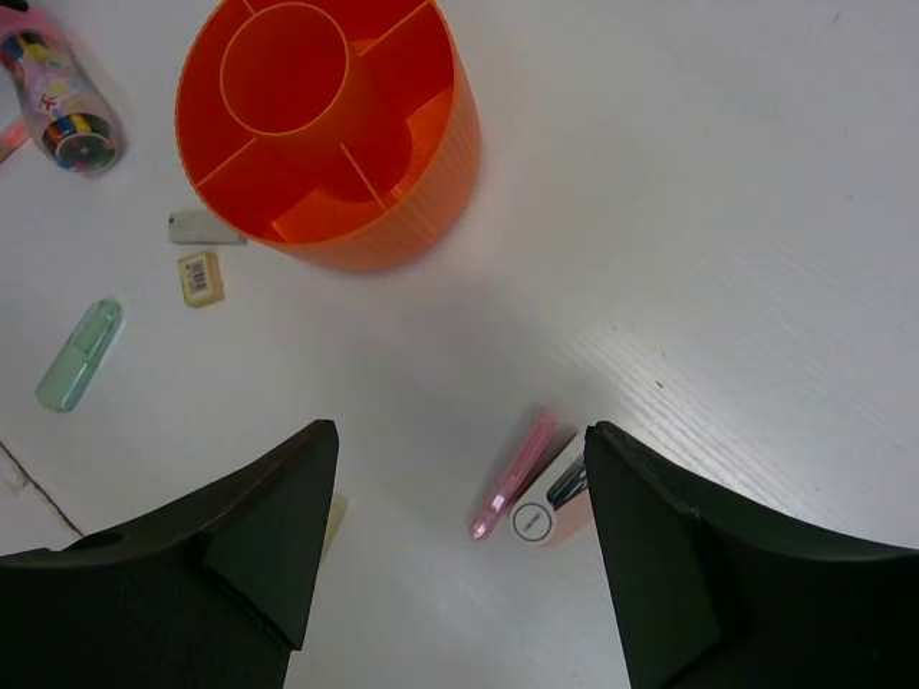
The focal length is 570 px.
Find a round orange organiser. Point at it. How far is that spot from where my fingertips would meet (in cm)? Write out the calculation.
Where the fingertips would meet: pixel (459, 433), depth ≈ 14.9 cm
Round orange organiser: pixel (326, 121), depth ≈ 24.7 cm
Forward = object depth − fingertip depth = 24.7 − 14.9 = 9.8 cm
Right of the fingertips ≈ -6.0 cm
Down from the fingertips ≈ -12.3 cm
Straight-line distance = √(forward² + right² + down²) = √(9.8² + (-6.0)² + (-12.3)²) = 16.8 cm
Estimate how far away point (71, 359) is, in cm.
38.9
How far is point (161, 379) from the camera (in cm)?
38.1
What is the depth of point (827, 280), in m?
0.31
